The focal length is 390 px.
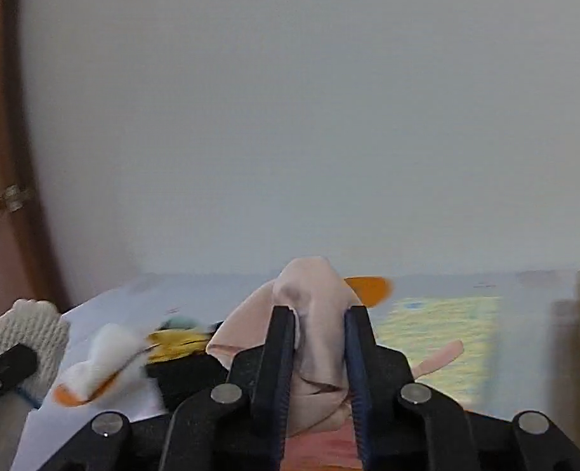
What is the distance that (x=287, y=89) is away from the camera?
47.5cm

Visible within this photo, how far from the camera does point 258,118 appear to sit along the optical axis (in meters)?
0.508

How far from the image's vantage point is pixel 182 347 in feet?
1.108

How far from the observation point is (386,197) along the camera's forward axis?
1.514 ft

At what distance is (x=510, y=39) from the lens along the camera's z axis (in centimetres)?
33.1

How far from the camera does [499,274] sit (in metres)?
0.413

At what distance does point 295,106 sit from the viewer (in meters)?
0.478

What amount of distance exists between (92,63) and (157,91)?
0.676ft

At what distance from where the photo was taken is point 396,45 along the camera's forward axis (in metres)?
0.393

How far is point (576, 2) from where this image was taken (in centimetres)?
27.7

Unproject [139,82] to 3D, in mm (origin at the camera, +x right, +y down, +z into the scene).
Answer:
(-260, -254, 590)

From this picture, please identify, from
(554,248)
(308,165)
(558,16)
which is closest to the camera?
(558,16)

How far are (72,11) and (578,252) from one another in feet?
3.206

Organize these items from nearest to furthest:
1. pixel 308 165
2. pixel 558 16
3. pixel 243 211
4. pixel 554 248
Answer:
1. pixel 558 16
2. pixel 554 248
3. pixel 308 165
4. pixel 243 211

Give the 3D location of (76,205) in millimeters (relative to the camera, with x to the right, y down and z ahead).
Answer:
(-483, -60, 783)

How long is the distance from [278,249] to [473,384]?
0.399m

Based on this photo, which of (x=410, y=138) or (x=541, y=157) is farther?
(x=410, y=138)

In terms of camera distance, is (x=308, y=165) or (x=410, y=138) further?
(x=308, y=165)

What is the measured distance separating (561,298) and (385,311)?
0.190 meters

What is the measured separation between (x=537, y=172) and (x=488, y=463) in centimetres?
40.2

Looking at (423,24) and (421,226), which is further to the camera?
(421,226)

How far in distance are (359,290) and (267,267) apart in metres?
0.165

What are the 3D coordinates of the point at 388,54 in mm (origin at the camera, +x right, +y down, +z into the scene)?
(112, -207, 402)
